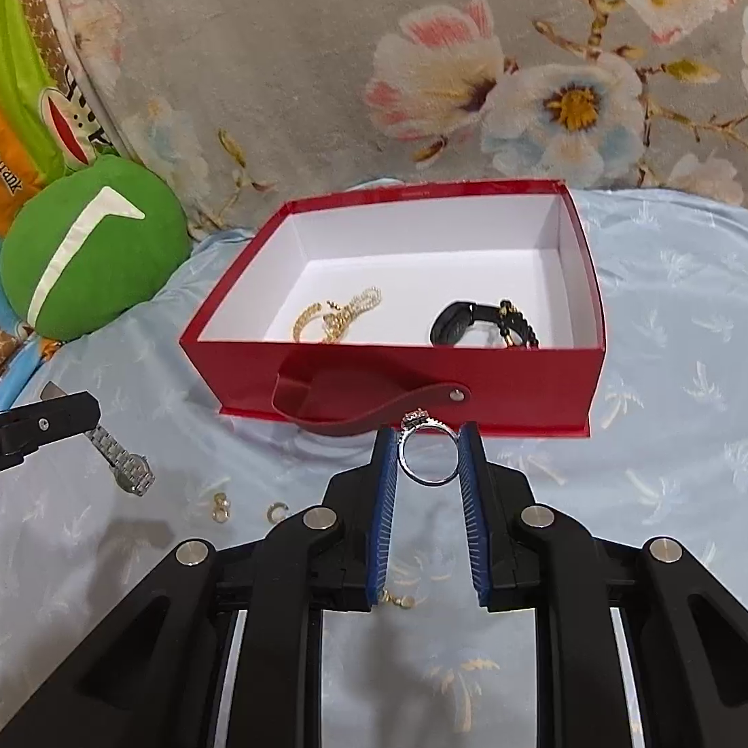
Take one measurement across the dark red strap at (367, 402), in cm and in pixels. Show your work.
Real size ≈ 13.0 cm
Edge pixels: (272, 402), (454, 402)
Size in the image = 454 - 272 = 182 px
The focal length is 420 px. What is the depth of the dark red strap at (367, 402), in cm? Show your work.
Distance = focal length * real size / size in the image = 420 * 13.0 / 182 = 30.0 cm
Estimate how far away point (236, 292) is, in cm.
38.6
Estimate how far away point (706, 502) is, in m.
0.233
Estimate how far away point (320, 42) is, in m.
0.404
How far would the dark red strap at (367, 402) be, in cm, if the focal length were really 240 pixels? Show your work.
Distance = focal length * real size / size in the image = 240 * 13.0 / 182 = 17.1 cm
